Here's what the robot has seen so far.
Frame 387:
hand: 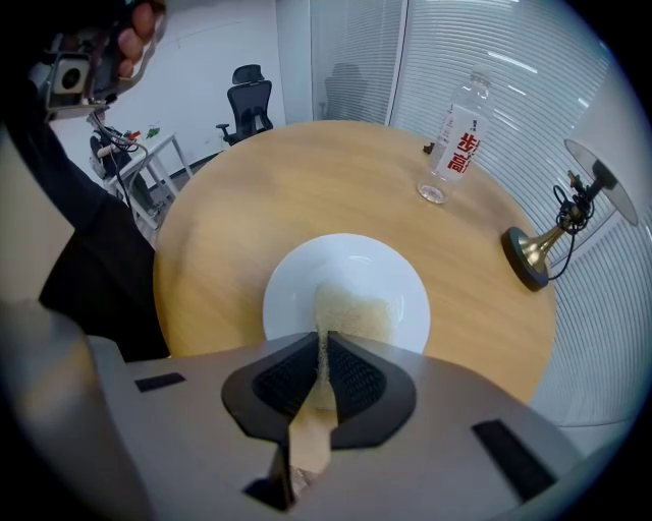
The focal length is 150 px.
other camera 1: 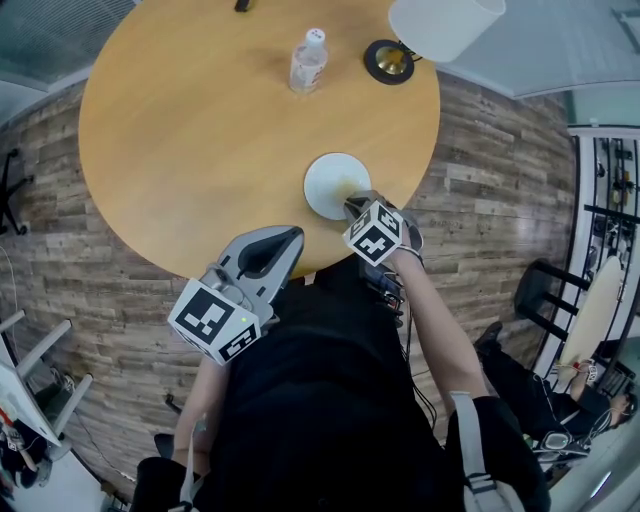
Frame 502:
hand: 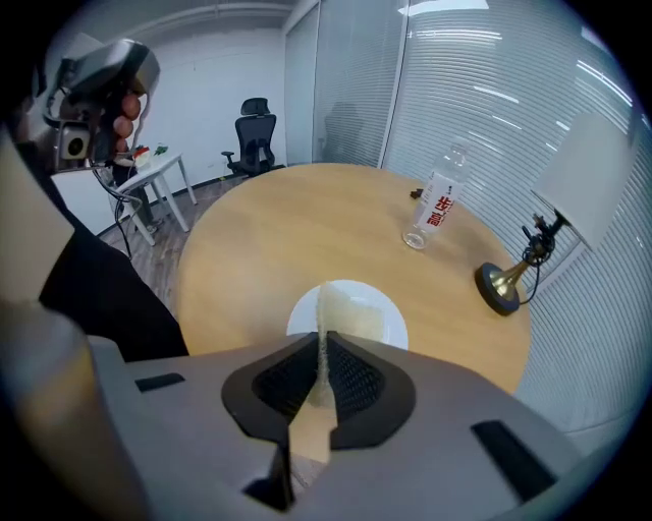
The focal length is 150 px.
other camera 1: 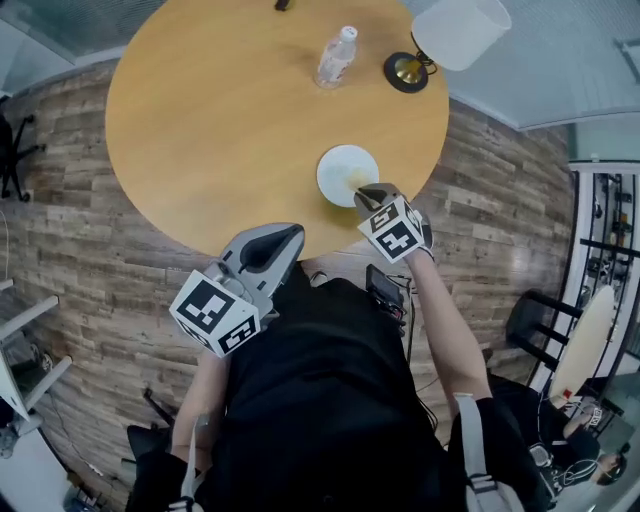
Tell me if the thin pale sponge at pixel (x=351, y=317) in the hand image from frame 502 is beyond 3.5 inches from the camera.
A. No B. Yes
B
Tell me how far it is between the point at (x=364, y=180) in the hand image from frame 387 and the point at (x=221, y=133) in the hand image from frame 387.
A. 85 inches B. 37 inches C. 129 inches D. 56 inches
C
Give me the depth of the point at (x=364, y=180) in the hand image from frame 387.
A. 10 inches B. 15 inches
A
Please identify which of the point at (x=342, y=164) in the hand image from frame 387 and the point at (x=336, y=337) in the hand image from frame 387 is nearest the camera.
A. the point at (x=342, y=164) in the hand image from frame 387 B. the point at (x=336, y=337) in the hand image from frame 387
B
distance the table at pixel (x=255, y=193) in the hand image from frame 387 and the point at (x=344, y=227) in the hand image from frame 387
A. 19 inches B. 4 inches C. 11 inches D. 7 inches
D
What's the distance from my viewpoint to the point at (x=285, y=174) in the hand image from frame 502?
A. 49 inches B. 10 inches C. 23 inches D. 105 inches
C
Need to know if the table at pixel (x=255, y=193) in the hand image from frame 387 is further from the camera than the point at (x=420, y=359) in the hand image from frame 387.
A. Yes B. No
A
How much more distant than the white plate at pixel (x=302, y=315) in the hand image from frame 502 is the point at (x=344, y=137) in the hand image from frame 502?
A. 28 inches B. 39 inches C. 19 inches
B
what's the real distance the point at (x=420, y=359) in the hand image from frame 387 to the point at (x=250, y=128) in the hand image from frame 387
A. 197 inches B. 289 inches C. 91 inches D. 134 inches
C
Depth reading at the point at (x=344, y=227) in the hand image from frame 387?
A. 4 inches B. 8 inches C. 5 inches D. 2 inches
B
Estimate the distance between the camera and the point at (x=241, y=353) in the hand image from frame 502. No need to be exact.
3 inches
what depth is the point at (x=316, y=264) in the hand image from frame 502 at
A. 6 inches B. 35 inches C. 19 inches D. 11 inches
D
